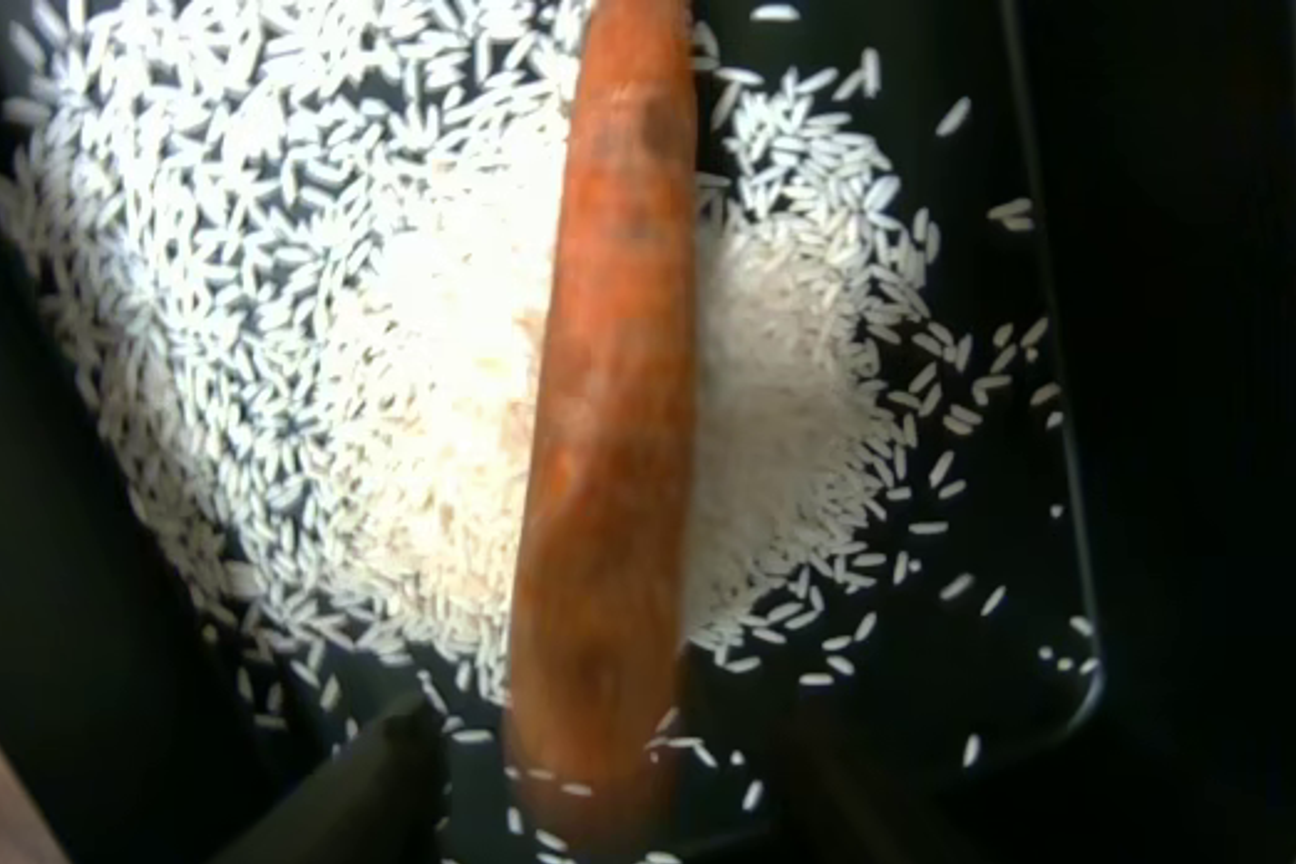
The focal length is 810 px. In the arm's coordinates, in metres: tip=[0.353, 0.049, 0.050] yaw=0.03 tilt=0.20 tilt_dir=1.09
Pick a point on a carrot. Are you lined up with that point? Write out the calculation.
Carrot: pixel (599, 582)
Where the gripper would land: (569, 602)
Error right in the image ≈ 0.005 m
Error up in the image ≈ 0.004 m
Image right, in the arm's axes = (cos(yaw), sin(yaw)) = (cos(0.03), sin(0.03)) = (1.000, 0.030)
Image up, in the arm's axes = (-sin(yaw), cos(yaw)) = (-0.030, 1.000)
Move = error right * image right + error up * image up = 0.005 * (1.000, 0.030) + 0.004 * (-0.030, 1.000) = (0.005, 0.004) m
Target = tip + move = (0.353, 0.049) + (0.005, 0.004) = (0.358, 0.053) m
Length of the move = sqrt(0.005^2 + 0.004^2) = 0.006 m
Lined up (within 0.02 m)? 0.006 < 0.02, so yes
